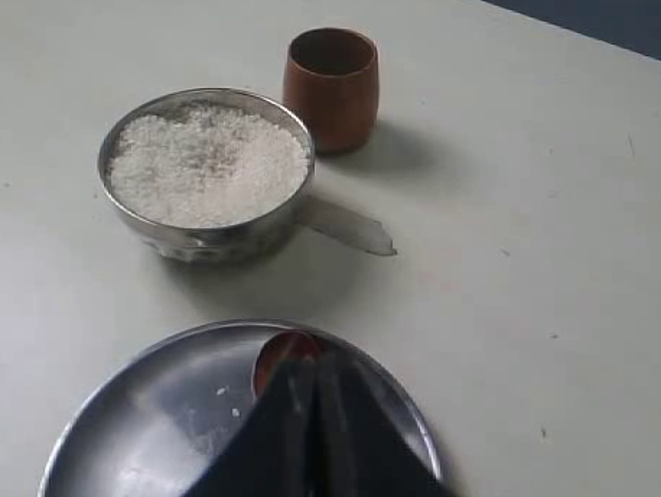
Query: Of point x=638, y=84 and point x=648, y=454, which sits deeper in the scene?
Result: Point x=638, y=84
Query: Need the farther of point x=81, y=38 and point x=78, y=432 from the camera.
Result: Point x=81, y=38
Query: How far off is point x=543, y=150 from whoever took this picture?
Result: 22.3 inches
Query: Please determine whether point x=342, y=150 is closer to the camera than point x=562, y=59.
Result: Yep
Query: How long would a straight line from point x=81, y=38 to point x=342, y=150 be?
Result: 11.3 inches
